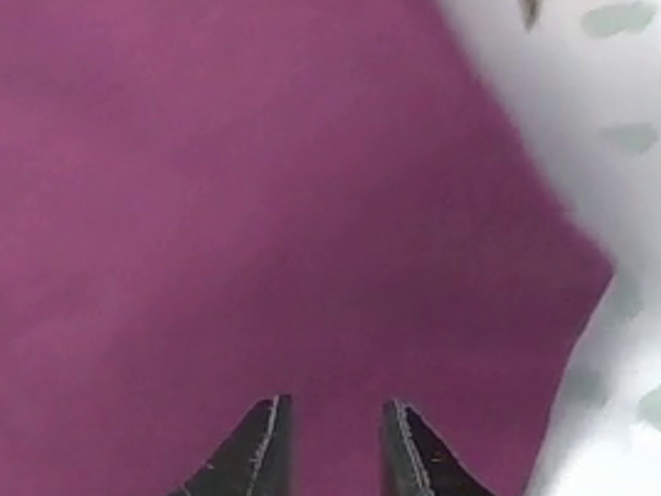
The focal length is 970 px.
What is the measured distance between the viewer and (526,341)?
0.666ft

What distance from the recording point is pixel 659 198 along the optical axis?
0.631 feet

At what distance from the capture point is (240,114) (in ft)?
0.649

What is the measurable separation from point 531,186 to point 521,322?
2.8 centimetres

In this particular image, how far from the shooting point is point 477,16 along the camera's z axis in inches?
8.18

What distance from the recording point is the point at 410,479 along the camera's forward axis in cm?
10.6

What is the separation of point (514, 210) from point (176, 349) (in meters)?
0.077

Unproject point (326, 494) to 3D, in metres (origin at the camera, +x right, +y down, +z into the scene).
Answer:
(-0.001, 0.056, 0.218)

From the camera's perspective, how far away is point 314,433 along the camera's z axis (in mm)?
213

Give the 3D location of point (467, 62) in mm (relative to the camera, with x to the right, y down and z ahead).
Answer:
(28, -37, 199)

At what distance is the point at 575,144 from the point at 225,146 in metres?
0.072

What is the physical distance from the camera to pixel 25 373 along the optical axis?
0.713 ft

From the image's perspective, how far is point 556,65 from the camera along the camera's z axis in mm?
200

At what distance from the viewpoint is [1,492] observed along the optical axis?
0.226 m

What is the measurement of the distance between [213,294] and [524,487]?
8.0 cm

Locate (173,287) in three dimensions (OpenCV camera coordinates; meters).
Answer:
(-0.033, 0.008, 0.204)

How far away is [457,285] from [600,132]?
0.138ft

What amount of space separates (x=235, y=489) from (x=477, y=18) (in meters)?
0.135
